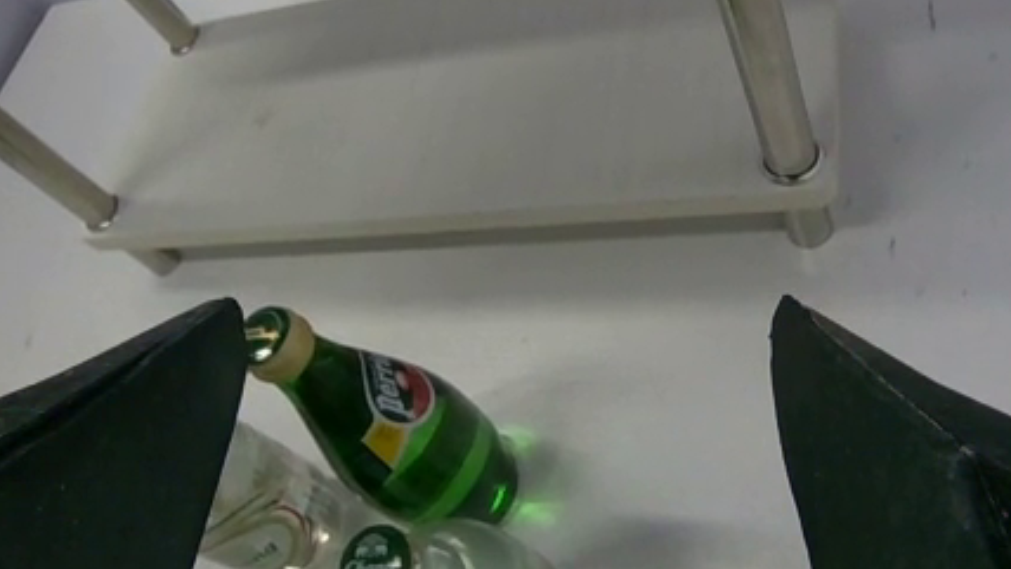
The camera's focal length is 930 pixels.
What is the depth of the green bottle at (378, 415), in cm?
39.3
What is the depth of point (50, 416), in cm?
9.5
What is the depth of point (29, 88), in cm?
89.4
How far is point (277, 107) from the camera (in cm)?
62.4
